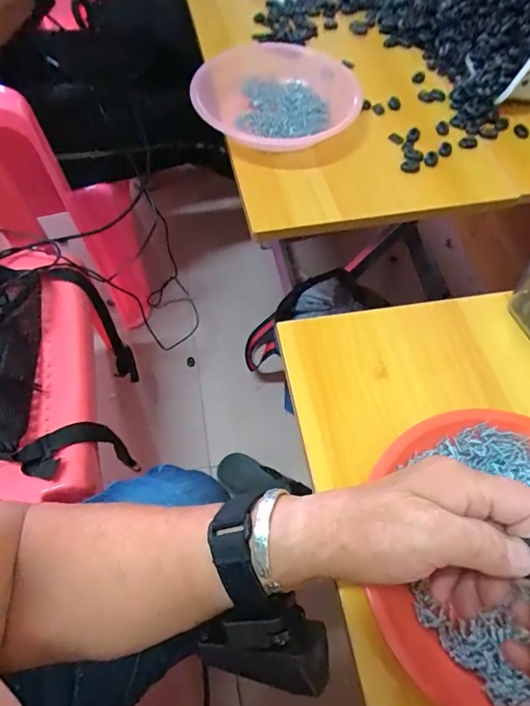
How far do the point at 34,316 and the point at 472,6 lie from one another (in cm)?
71.4

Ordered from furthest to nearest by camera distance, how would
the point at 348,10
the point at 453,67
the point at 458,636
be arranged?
the point at 348,10 > the point at 453,67 > the point at 458,636

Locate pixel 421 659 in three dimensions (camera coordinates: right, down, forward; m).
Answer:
(0.093, 0.181, 0.270)

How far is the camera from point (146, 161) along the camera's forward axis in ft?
2.541

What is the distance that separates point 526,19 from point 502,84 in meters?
0.089

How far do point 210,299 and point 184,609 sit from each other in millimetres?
796

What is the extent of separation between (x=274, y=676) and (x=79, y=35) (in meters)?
0.929

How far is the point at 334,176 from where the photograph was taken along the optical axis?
19.76 inches

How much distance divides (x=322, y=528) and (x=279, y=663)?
78mm

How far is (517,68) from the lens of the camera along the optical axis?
1.733 feet

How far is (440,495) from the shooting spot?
0.220 metres

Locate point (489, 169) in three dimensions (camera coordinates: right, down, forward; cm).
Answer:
(26.3, -21.5, 53.7)

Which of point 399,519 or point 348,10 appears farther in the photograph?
point 348,10

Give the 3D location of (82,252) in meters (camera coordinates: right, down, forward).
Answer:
(-0.288, -0.159, 0.722)

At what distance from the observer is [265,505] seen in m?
0.255

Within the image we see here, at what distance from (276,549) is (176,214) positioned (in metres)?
1.030

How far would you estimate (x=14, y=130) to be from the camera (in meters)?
0.588

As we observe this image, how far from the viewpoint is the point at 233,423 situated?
92.2 centimetres

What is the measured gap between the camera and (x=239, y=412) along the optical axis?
3.036 ft

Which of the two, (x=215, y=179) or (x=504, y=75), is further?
(x=215, y=179)

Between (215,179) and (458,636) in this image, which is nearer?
(458,636)

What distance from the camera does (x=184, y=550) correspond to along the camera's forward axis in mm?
258

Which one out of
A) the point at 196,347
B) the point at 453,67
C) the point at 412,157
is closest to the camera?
the point at 412,157
